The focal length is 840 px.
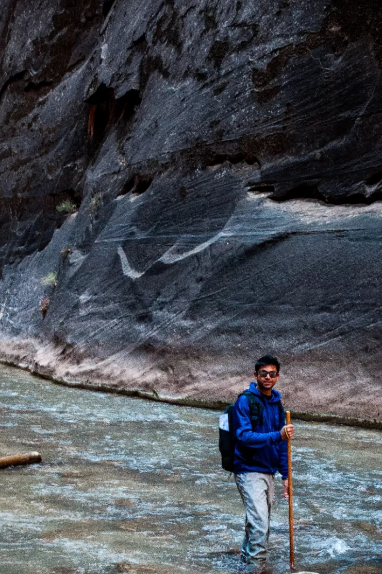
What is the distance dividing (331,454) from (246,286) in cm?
389

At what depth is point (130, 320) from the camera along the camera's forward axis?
1350 centimetres

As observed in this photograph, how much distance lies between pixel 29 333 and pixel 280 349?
23.4 feet

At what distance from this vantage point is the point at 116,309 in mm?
13895

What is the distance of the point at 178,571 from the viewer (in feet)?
15.7

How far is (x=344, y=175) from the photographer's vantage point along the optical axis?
11.4 metres

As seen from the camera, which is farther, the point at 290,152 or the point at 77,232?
the point at 77,232

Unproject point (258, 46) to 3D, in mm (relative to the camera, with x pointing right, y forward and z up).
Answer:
(1012, 12836, 3617)

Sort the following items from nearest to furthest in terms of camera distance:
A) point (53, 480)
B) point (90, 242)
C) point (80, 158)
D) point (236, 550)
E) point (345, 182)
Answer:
1. point (236, 550)
2. point (53, 480)
3. point (345, 182)
4. point (90, 242)
5. point (80, 158)

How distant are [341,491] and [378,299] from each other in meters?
3.97

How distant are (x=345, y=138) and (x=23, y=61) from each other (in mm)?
13395

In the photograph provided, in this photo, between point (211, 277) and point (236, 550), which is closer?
point (236, 550)

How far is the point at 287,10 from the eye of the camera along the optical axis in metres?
12.5

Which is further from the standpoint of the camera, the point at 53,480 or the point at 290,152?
the point at 290,152

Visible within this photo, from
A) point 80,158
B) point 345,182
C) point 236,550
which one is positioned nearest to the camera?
point 236,550

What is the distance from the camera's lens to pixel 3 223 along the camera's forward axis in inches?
856

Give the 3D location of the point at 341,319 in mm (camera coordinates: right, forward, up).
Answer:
(1896, 10682, -414)

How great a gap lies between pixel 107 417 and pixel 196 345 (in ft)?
7.32

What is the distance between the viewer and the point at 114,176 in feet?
51.3

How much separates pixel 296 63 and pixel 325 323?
12.9ft

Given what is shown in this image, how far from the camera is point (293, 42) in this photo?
1231cm

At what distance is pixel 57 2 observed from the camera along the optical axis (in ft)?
70.7

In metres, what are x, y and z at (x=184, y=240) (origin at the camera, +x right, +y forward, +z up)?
(-0.11, 13.14, 0.73)
